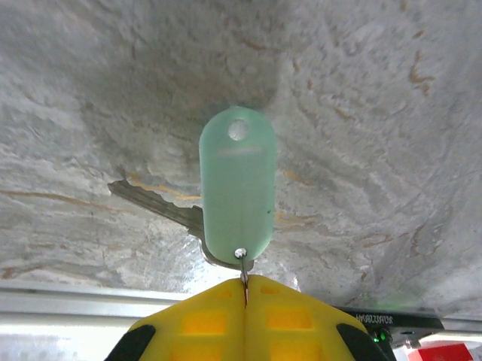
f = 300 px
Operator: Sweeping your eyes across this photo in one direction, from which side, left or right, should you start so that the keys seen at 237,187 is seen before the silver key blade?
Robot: right
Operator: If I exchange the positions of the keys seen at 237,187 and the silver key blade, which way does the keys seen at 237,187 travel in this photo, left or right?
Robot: left
